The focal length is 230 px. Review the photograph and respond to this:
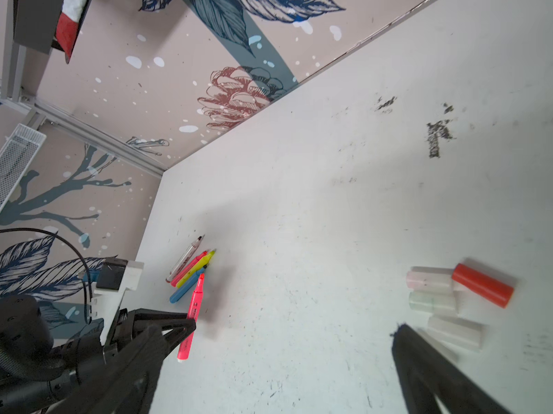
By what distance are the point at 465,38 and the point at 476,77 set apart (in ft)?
0.212

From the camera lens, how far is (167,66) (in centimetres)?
53.6

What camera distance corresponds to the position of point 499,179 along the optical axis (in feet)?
0.708

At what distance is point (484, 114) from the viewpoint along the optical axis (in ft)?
0.795

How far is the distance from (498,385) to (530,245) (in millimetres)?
106

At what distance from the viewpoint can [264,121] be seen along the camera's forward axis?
52.5 cm

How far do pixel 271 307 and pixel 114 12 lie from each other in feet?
1.942

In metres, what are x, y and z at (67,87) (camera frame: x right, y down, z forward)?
(-0.552, -0.298, 0.618)

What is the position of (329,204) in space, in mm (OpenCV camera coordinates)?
(75, -4, 332)

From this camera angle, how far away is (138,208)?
837 millimetres

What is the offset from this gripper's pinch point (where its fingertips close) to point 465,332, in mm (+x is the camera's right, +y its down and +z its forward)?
(159, 50, 100)

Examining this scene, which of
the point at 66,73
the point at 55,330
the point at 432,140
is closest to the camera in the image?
the point at 432,140

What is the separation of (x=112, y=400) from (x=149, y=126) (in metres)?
0.785

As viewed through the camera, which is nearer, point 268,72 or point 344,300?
point 344,300

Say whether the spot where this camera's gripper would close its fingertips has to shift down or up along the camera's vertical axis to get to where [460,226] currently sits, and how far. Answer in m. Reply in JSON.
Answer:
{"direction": "up", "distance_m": 0.031}

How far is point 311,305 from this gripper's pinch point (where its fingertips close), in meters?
0.218

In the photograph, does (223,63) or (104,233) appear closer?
(223,63)

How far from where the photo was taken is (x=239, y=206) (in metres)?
0.473

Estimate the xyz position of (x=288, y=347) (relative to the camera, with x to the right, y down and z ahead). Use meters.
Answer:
(0.016, 0.167, 0.298)

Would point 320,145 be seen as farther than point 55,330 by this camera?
No

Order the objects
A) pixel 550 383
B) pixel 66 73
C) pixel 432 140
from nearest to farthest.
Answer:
pixel 550 383 → pixel 432 140 → pixel 66 73

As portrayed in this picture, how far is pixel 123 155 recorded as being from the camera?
813 mm

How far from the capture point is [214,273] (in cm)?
44.9

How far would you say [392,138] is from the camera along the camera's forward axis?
0.992 feet

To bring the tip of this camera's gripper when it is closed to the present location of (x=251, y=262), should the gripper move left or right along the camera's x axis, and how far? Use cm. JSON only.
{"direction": "left", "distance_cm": 4.2}

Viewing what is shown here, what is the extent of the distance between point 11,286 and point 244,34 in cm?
78.9

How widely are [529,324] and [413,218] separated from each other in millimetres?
114
